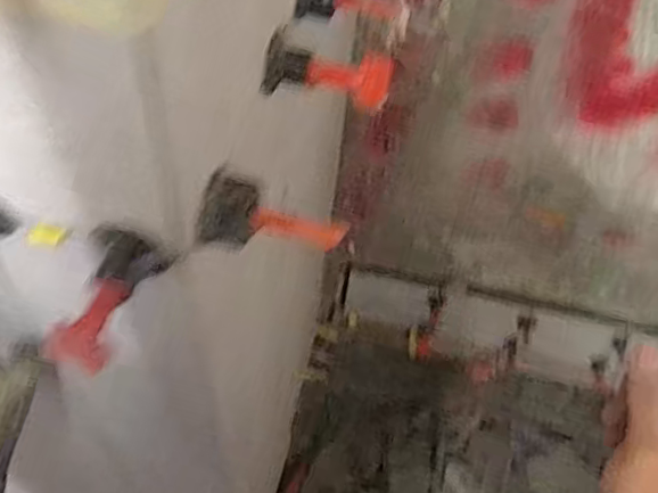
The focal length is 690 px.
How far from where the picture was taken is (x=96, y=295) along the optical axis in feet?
0.84

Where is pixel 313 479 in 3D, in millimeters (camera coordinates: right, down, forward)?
(-32, 485, 1503)

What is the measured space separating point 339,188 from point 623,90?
0.39 meters

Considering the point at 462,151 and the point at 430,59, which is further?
the point at 462,151

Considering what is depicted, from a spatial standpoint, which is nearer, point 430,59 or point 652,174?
point 430,59

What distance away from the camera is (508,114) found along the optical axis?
823 millimetres

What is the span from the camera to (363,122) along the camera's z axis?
2.847 feet

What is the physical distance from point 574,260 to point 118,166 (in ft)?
3.10

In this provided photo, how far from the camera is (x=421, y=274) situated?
1.16m

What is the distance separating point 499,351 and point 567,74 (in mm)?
661

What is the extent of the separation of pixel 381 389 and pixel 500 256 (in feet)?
1.91

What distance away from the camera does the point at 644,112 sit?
780mm

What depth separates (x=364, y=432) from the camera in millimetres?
1554

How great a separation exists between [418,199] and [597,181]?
0.815ft

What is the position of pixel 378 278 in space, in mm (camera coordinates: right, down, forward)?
(89, 52, 1230)

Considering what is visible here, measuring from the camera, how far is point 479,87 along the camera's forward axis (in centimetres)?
79.5

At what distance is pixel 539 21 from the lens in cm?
69.4

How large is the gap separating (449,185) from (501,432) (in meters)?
0.78

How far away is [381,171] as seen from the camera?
3.126 ft

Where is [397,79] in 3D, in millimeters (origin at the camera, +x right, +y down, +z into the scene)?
(81, -199, 792)
